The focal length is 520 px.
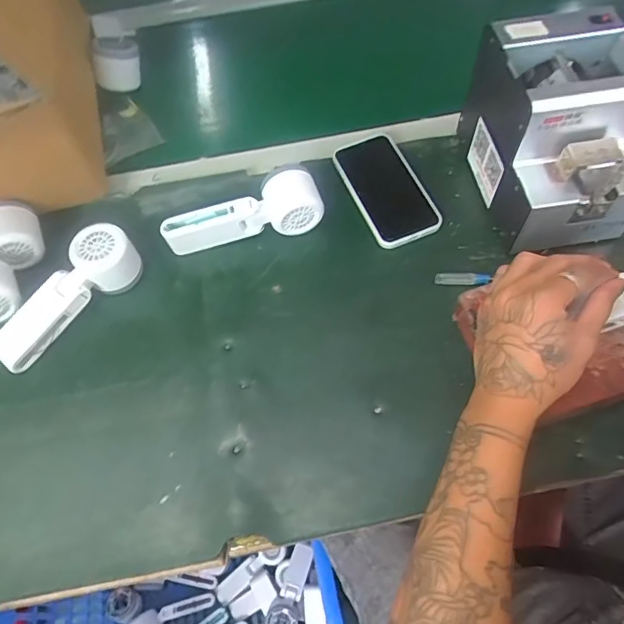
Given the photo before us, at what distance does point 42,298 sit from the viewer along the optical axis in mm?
510

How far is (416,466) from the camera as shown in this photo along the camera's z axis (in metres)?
0.449

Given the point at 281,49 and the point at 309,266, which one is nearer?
the point at 309,266

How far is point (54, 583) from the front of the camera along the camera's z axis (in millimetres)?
414

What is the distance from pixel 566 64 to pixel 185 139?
0.983m

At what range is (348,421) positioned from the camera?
469 millimetres

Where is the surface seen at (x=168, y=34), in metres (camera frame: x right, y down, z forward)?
(-0.275, -0.531, 0.986)

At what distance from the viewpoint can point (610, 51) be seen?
1.678 feet

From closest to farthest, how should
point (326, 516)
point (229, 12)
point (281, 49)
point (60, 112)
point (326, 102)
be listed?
point (326, 516) → point (60, 112) → point (229, 12) → point (281, 49) → point (326, 102)

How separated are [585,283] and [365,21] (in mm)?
733

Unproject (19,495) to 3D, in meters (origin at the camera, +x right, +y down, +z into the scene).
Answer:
(-0.257, 0.161, 0.453)

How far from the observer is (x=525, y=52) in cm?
49.5

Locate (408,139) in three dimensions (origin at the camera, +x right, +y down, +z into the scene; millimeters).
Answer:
(116, -206, 617)

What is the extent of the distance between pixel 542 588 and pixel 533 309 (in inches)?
13.55

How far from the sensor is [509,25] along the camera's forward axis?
48.3 cm

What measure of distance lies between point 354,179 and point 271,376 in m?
0.249

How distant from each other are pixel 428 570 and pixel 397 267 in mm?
295

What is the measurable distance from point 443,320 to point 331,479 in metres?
0.188

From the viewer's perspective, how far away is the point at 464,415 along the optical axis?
1.355ft

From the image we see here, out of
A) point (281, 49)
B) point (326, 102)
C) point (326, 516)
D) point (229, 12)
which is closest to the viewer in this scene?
point (326, 516)

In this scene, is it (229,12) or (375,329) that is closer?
(375,329)

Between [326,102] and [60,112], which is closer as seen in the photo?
[60,112]

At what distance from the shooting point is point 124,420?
472mm
